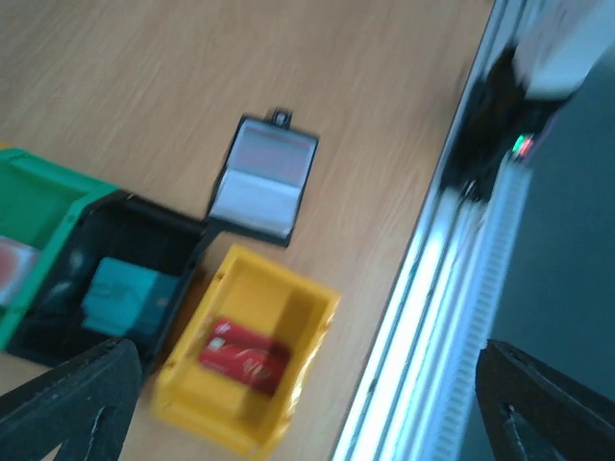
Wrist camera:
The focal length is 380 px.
Operator: I'd like the distance from the camera to the card holder.
A. 264 mm B. 459 mm
Robot: B
Operator: What's the physical length of the card holder?
A. 168 mm B. 77 mm C. 16 mm D. 35 mm
Robot: A
Operator: How far is the card holder @ (261, 177) located from the teal credit card @ (126, 299)?
A. 100 mm B. 203 mm
Robot: B
Operator: Teleop here, how wide is the card holder so I can set the jaws?
A. 256 mm B. 408 mm C. 160 mm D. 101 mm
Robot: D
